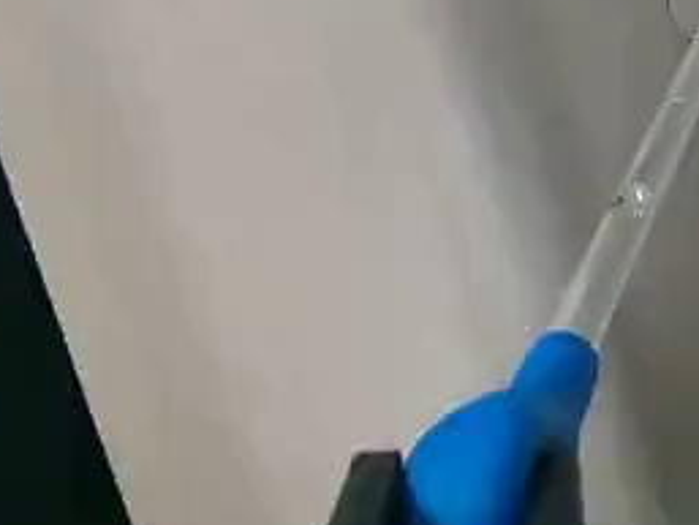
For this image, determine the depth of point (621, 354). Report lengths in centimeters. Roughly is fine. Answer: 72
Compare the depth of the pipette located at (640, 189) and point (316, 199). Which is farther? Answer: point (316, 199)
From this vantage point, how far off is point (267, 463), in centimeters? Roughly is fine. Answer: 115
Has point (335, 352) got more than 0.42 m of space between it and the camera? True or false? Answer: true
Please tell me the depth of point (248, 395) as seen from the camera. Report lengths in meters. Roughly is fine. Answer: 1.14
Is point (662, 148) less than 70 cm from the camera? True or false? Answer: true
